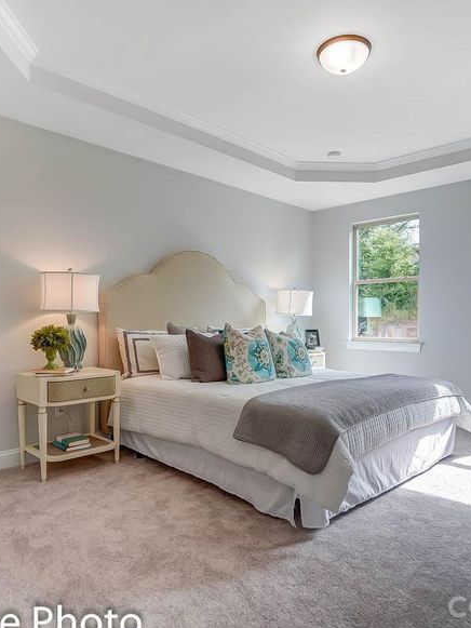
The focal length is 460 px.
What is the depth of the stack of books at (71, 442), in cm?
321.9
